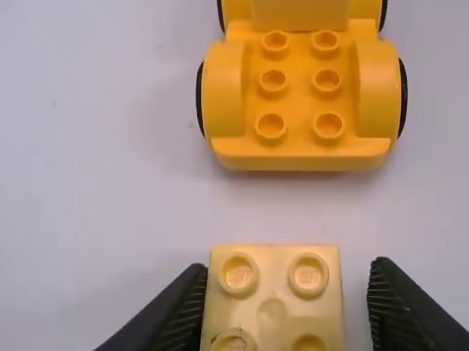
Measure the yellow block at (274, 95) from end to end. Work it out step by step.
Real size ≈ 5.5 cm
Opposite edges: (202, 95), (400, 95)
Apparent size = 400 - 202 = 198 px
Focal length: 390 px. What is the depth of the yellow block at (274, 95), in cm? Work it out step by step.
Distance = focal length × real size / apparent size = 390 × 5.5 / 198 = 10.8 cm
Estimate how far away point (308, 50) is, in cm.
12.3
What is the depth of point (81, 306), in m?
0.109
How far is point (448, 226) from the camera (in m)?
0.117
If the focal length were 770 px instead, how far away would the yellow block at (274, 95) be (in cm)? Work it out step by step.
Distance = focal length × real size / apparent size = 770 × 5.5 / 198 = 21.4 cm
